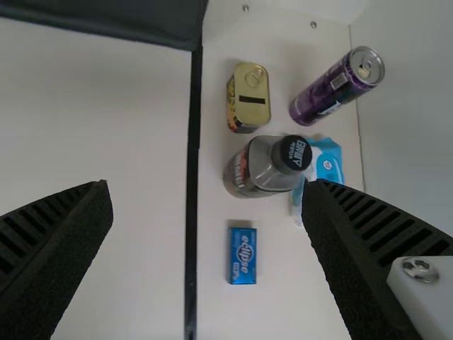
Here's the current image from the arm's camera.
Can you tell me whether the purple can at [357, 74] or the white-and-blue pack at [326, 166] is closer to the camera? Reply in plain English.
Comparing the purple can at [357, 74] and the white-and-blue pack at [326, 166], the smaller distance from the camera belongs to the purple can.

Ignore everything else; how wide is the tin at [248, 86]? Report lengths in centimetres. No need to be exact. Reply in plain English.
Width-wise, the tin at [248, 86] comes in at 6 centimetres.

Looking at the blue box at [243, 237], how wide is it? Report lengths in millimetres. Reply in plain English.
Measured across, the blue box at [243, 237] comes to 38 millimetres.

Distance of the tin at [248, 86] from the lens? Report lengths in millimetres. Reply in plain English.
The tin at [248, 86] sits 428 millimetres from the camera.

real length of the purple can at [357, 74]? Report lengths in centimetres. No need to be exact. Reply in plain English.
Lengthwise, the purple can at [357, 74] comes in at around 16 centimetres.

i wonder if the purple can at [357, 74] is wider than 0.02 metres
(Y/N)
Y

